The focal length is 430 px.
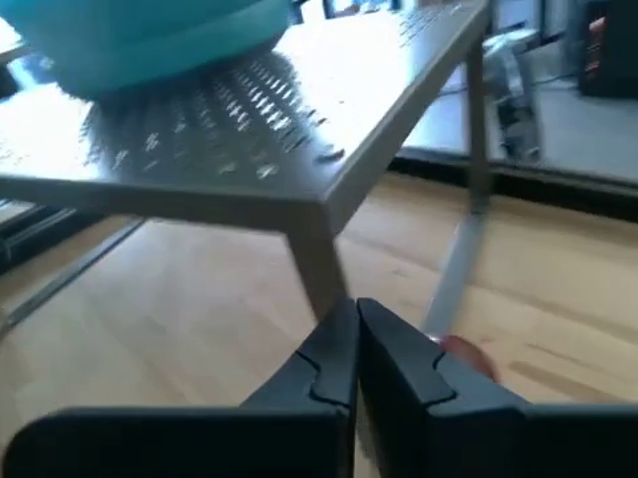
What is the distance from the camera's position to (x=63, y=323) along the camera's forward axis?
1.050ft

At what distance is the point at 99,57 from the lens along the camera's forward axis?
0.663 ft

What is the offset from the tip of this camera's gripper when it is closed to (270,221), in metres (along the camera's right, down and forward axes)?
(-0.024, -0.023, 0.003)

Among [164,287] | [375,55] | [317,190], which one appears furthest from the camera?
[164,287]

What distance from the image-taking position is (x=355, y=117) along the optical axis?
0.137 meters

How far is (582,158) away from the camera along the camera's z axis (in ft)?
6.086

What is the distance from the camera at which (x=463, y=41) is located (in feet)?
0.662

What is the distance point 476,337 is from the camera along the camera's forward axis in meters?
0.226

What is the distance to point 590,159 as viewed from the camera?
1.830 metres

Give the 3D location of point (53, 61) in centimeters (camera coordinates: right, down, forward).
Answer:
(-12.8, -8.6, 20.7)

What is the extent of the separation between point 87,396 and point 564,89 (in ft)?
9.470

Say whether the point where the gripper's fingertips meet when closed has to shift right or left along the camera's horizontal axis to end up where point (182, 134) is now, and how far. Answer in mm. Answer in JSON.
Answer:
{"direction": "left", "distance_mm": 62}

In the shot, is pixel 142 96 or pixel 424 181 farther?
pixel 424 181

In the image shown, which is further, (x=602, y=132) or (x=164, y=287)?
(x=602, y=132)

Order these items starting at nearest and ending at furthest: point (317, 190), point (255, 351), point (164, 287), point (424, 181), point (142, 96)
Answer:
point (317, 190) < point (142, 96) < point (255, 351) < point (164, 287) < point (424, 181)

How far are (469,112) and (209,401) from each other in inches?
9.55

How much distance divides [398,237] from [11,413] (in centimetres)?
27.1

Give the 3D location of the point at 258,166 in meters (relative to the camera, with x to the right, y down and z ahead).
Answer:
(-0.017, -0.021, 0.123)

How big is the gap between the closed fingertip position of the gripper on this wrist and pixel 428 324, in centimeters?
14.4

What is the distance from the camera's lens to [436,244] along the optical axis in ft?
0.973

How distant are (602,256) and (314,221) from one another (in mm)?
225

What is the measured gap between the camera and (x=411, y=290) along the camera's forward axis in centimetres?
26.7

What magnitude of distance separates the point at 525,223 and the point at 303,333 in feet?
0.555

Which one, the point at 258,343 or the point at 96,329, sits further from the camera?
the point at 96,329

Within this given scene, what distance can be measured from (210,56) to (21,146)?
10.1 centimetres

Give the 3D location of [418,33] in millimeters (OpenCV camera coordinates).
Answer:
(48, -100, 210)

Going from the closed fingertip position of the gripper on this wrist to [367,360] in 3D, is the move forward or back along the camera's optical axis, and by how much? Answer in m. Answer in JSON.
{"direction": "back", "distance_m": 0.023}
